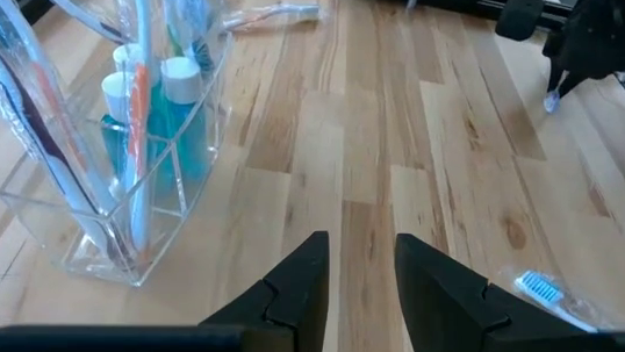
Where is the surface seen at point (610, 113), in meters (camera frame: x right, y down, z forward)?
(0.385, -0.081, 0.466)

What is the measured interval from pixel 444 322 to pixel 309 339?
27 millimetres

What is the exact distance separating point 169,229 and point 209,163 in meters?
0.065

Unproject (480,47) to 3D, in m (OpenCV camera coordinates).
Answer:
(0.236, -0.181, 0.522)

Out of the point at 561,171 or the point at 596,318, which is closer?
the point at 596,318

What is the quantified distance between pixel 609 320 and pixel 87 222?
368 millimetres

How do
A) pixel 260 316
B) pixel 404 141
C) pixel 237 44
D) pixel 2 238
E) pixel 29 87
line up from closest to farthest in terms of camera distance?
pixel 260 316
pixel 29 87
pixel 2 238
pixel 404 141
pixel 237 44

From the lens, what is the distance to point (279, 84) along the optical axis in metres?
0.395

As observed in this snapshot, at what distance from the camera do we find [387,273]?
0.271 meters

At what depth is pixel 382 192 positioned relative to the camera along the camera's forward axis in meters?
0.321

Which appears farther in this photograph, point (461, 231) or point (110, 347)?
point (461, 231)

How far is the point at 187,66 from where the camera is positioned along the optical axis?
23.6cm

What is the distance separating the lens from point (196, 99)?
245mm

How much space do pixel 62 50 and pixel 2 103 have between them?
0.227m

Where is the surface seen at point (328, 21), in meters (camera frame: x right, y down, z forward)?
(0.021, -0.200, 0.495)

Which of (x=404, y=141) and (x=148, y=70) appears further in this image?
(x=404, y=141)

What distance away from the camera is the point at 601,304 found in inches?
11.01

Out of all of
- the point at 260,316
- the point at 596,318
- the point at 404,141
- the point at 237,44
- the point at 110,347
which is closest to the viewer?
the point at 110,347

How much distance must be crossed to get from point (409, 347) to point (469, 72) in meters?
0.366

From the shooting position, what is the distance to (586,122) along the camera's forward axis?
1.456 ft

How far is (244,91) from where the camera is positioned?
1.242 feet

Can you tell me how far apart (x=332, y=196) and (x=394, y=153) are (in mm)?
85

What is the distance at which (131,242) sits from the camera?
0.742 feet
